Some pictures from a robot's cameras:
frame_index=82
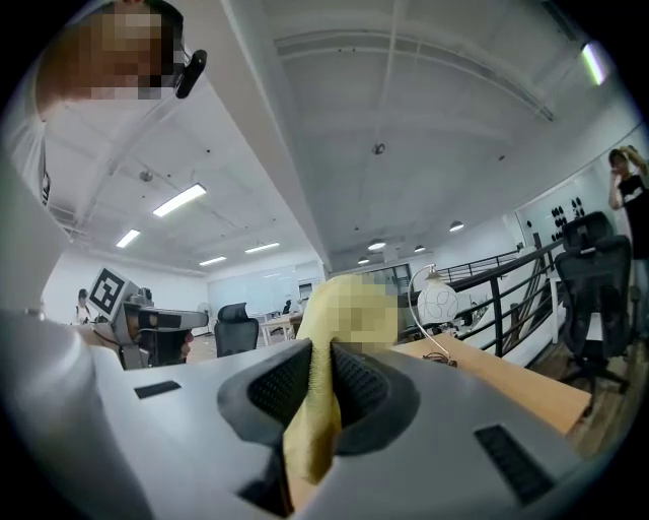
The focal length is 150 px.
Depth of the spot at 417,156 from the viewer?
Seen from the camera, the spot at 417,156 lies at a depth of 2.65 m.
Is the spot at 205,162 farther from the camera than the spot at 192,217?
No.
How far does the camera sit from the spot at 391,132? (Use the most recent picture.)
Along the camera's viewing axis, the spot at 391,132 is 2.09 m out.
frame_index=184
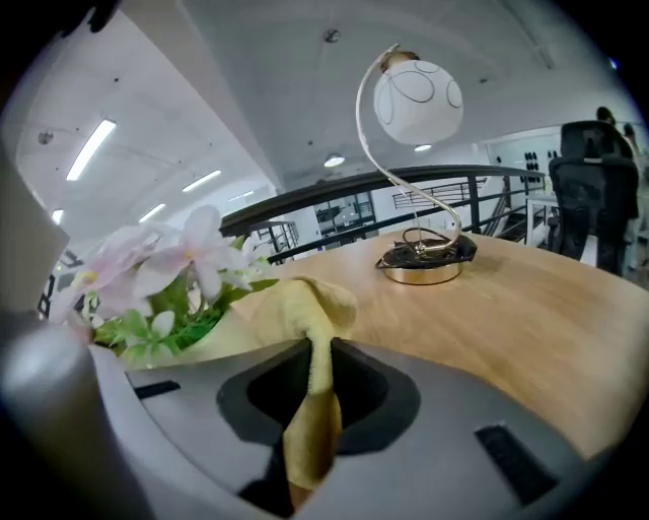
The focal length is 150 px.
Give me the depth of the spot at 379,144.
From where the picture was taken, the spot at 379,144 is about 5.01 m away.
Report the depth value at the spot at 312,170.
The distance between the lens and the spot at 312,170 is 5.93 m.
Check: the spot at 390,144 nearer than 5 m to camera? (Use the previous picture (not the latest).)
Yes.
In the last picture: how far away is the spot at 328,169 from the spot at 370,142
The spot at 370,142 and the spot at 328,169 are 2.04 m apart.
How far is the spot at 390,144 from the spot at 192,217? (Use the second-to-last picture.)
The direct distance between the spot at 390,144 and the spot at 192,217 works out to 5.09 m.
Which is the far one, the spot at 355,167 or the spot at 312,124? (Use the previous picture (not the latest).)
Depth comparison of the spot at 355,167 and the spot at 312,124: the farther is the spot at 355,167.
